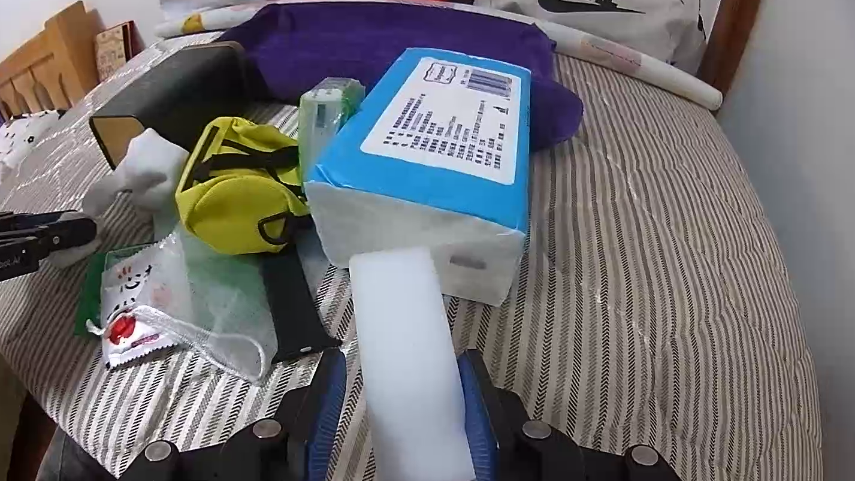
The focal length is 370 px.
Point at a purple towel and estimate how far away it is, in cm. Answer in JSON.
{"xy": [383, 43], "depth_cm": 35.6}
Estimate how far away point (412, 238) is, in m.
0.148
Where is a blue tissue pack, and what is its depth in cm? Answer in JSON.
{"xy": [436, 151], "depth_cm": 14.6}
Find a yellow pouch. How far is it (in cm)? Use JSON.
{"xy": [238, 192], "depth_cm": 15.3}
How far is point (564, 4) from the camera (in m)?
0.349
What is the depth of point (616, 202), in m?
0.225
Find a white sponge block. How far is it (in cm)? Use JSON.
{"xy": [411, 372], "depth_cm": 11.1}
